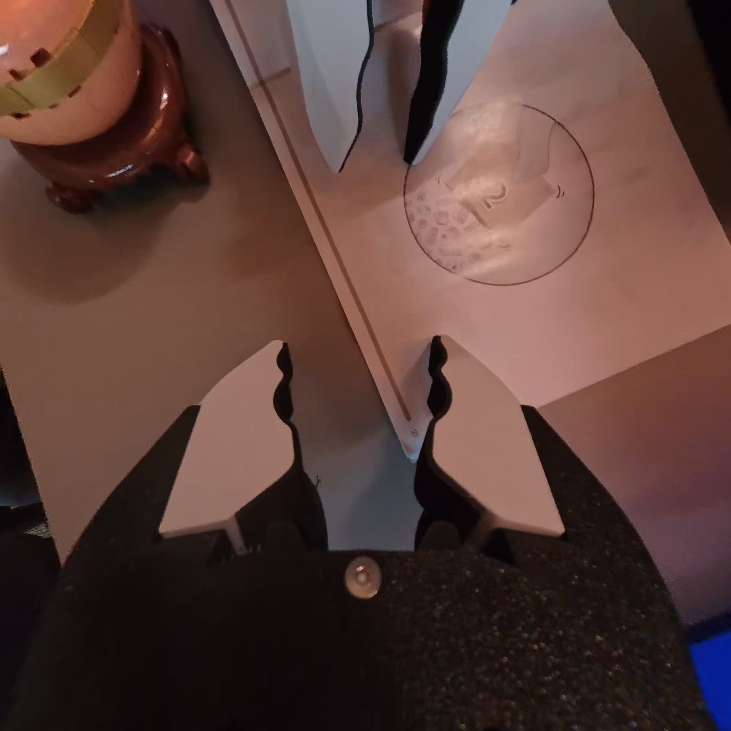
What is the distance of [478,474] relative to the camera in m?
0.070

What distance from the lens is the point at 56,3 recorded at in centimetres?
8.4

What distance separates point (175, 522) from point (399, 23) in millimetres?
224

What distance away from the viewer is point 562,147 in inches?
5.76

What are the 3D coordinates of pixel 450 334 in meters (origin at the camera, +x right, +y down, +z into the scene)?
(0.040, -0.015, 0.145)

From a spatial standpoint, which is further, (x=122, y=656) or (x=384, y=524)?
(x=384, y=524)

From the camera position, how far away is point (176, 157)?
5.38 inches

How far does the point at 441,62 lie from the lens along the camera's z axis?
0.110 meters

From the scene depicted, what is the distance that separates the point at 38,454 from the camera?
5.82 inches

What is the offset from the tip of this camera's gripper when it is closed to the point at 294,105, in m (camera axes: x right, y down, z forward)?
(-0.034, -0.117, 0.007)

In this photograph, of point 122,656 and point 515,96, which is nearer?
point 122,656

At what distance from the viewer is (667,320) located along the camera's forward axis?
14.2 cm

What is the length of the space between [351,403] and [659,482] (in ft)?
0.475

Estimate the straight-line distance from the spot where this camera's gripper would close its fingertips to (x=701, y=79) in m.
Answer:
0.203

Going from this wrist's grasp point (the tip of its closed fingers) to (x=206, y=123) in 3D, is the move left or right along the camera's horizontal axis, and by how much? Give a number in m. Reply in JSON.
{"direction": "left", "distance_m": 0.077}

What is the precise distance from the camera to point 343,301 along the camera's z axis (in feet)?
0.483

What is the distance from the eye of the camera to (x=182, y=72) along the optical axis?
153 mm

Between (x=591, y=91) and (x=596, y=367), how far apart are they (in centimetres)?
13.2

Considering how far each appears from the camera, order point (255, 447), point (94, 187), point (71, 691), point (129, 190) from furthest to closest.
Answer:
point (129, 190), point (94, 187), point (255, 447), point (71, 691)

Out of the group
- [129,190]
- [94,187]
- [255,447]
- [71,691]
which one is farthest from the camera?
[129,190]

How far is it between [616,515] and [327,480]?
0.109 m

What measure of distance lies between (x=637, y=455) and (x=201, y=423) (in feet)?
0.590

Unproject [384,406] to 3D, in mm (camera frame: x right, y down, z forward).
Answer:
(9, 19, 145)

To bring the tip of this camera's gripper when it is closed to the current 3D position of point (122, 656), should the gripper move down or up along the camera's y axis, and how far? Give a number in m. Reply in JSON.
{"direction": "down", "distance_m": 0.049}

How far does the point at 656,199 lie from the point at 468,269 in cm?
9.3

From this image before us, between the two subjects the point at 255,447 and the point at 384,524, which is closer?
the point at 255,447

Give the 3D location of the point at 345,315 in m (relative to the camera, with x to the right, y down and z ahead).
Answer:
(-0.009, -0.024, 0.147)
